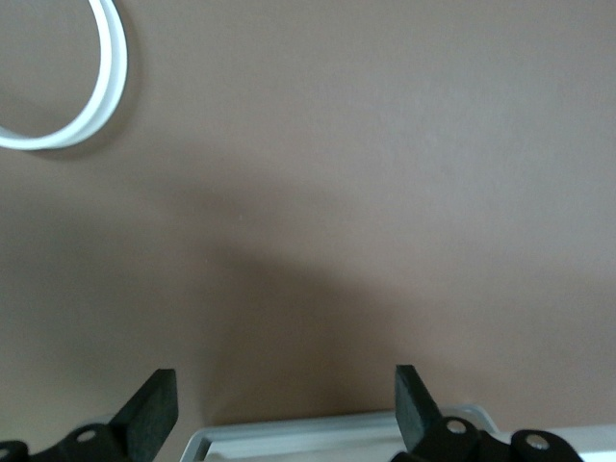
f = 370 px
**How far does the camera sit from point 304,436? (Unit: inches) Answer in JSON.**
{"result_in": 13.9}

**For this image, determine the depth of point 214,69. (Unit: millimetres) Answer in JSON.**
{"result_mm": 298}

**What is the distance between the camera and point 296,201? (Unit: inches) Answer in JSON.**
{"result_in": 12.6}

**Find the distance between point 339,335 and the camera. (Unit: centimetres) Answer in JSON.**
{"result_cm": 34.7}

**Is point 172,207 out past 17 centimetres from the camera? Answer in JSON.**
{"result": true}

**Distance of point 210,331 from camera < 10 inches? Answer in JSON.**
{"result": false}

